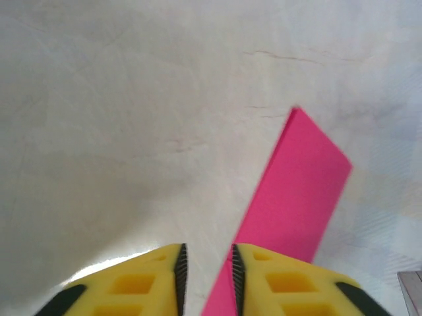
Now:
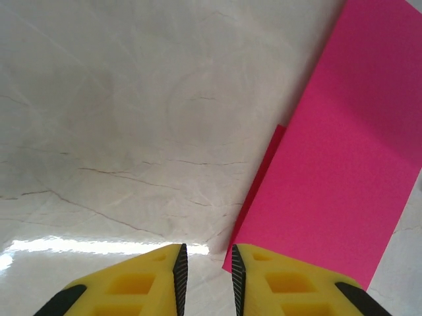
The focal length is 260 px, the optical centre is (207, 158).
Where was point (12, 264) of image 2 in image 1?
out of view
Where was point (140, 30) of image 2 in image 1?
out of view
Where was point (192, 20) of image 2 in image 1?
out of view
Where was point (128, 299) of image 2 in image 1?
on the gripper
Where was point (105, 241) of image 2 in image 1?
out of view
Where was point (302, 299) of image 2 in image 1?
on the gripper
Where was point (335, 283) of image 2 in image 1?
on the gripper
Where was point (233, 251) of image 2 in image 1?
on the gripper
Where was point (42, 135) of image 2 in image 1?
out of view
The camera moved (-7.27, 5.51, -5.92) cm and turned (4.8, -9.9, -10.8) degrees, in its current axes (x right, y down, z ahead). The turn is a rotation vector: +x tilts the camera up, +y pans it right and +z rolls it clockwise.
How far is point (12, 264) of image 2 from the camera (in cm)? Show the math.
Same point in image 1: out of view, so can't triangulate
Depth ≈ 11.0 cm
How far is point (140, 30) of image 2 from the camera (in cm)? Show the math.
Same point in image 1: out of view, so can't triangulate
Depth ≈ 11.3 cm
